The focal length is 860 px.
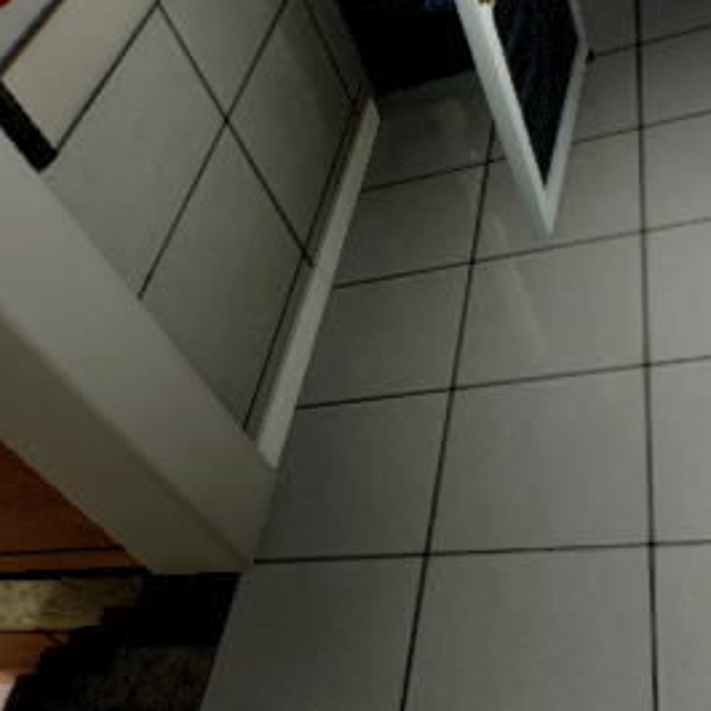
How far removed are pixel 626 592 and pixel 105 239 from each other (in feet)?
4.33

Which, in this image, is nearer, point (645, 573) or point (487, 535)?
point (645, 573)

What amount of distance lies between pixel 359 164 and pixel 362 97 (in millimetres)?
331

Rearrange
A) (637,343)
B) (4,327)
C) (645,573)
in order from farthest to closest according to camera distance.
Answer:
(637,343) > (645,573) > (4,327)

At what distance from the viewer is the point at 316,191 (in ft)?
9.36

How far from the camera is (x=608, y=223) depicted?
2471 millimetres

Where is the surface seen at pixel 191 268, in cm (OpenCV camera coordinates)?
(-40, -21, 214)

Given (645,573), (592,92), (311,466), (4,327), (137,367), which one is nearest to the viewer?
(4,327)

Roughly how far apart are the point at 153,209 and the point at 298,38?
44.4 inches

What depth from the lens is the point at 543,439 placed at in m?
2.04

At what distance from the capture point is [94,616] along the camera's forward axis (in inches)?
101

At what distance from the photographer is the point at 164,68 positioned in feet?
7.09

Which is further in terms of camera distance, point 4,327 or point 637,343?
point 637,343

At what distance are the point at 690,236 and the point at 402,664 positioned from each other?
1367mm

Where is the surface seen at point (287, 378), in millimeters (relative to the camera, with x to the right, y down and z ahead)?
(-191, 72, 2462)

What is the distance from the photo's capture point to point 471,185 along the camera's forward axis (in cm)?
287

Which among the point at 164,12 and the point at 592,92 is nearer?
the point at 164,12

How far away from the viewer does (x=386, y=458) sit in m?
2.20

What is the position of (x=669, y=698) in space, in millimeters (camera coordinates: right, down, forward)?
(579, 634, 1523)

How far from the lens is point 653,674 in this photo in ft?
5.13

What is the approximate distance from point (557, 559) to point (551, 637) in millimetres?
177

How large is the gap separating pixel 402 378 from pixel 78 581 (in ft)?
3.49

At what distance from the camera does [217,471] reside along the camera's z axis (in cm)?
206
